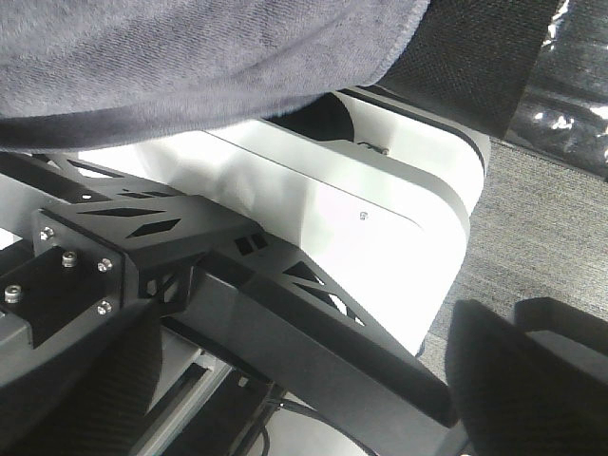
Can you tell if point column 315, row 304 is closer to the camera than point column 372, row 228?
yes
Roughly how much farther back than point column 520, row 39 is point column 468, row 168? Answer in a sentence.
The distance from the camera to point column 468, row 168 minus the distance to point column 520, row 39 comes out to 15.4 inches.
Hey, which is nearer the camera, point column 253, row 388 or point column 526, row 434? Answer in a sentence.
Point column 253, row 388 and point column 526, row 434 differ in depth, and the closer of them is point column 526, row 434.
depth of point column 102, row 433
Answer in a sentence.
Point column 102, row 433 appears at a camera distance of 3.5 inches.
